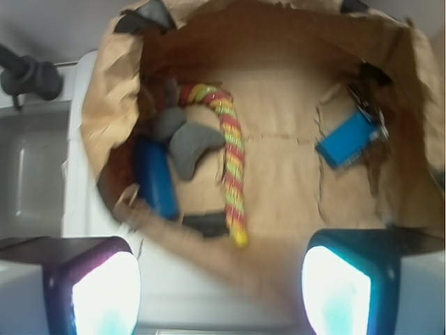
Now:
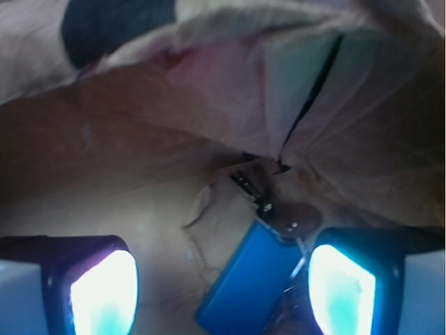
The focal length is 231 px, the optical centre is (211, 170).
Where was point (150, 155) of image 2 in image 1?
[307, 63]
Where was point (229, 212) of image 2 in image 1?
[343, 104]
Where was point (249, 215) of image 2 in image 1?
[353, 109]
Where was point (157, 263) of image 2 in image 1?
[299, 119]
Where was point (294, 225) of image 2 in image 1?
[380, 114]
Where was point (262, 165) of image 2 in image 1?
[368, 83]
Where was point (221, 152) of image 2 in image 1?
[346, 71]
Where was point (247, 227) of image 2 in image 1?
[350, 114]
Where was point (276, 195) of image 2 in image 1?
[372, 99]
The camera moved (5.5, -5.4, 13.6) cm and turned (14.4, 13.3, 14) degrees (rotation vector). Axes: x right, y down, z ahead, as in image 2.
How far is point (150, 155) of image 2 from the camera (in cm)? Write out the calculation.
Same point in image 1: (307, 63)
Lens distortion: small
With the camera's turn undone = (307, 63) rotated by (-14.4, -13.3, -14) degrees = (226, 120)
Disparity in x = 226 - 150 = 76 px
Pixels from centre = 226 - 211 = 15 px
Depth = (focal length × move right - pixels from centre × move ahead) / disparity = (231 × 5.5 - 15 × 13.6) / 76 = (1270.5 - 204) / 76 = 1066.5 / 76 = 14.0 cm
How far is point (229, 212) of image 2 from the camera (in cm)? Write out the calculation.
Same point in image 1: (343, 104)
Lens distortion: small
With the camera's turn undone = (343, 104) rotated by (-14.4, -13.3, -14) degrees = (265, 147)
Disparity in y = 147 - 212 = -65 px
Pixels from centre = 147 - 170 = -23 px
Depth = (focal length × move down - pixels from centre × move ahead) / disparity = (231 × (-5.4) - (-23) × 13.6) / (-65) = (-1247.4 - (-312.8)) / (-65) = -934.6 / (-65) = 14.4 cm
